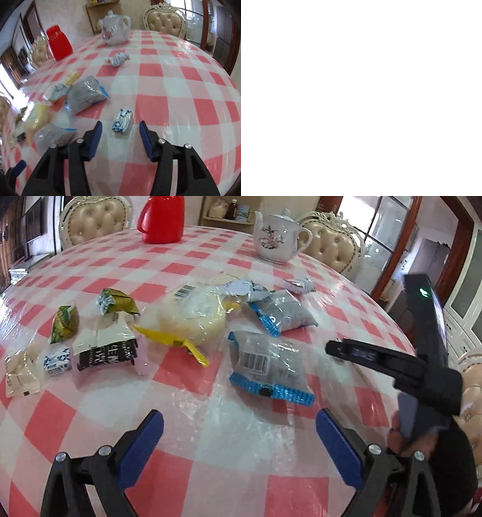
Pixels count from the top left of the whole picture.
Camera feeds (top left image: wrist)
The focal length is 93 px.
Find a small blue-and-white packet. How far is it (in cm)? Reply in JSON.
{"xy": [123, 122], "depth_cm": 12.2}
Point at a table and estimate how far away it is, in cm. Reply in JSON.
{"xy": [180, 90], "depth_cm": 15.5}
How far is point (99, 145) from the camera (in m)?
0.12
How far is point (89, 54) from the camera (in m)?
0.36
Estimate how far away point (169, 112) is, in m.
0.13
